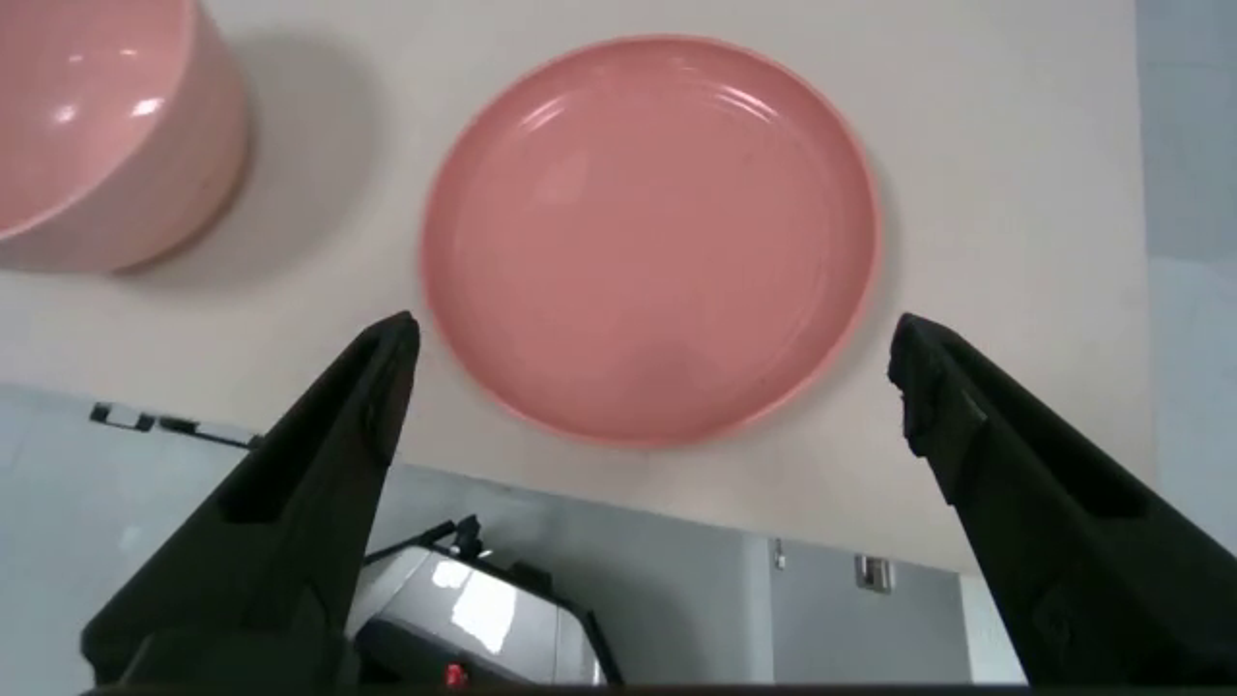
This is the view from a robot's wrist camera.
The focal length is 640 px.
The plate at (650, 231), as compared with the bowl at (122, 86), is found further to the right in the image.
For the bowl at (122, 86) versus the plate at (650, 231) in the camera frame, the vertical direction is up.
